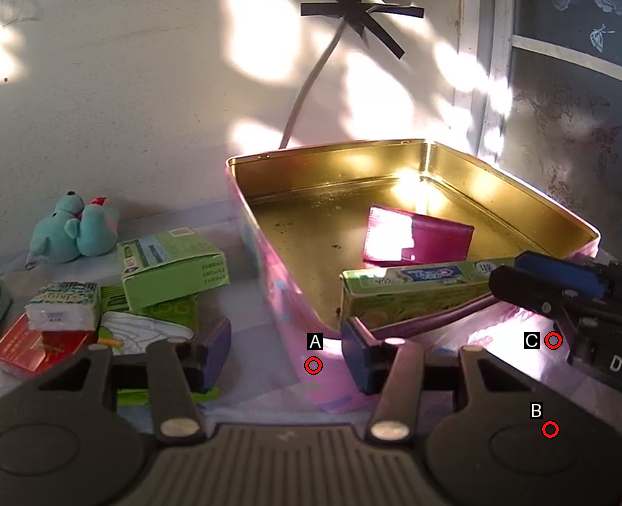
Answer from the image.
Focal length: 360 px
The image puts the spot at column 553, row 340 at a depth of 25.5 centimetres.
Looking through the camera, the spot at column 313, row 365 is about 19.8 centimetres away.
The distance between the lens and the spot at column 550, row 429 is 5.3 centimetres.
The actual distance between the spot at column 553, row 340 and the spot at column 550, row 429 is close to 26.5 centimetres.
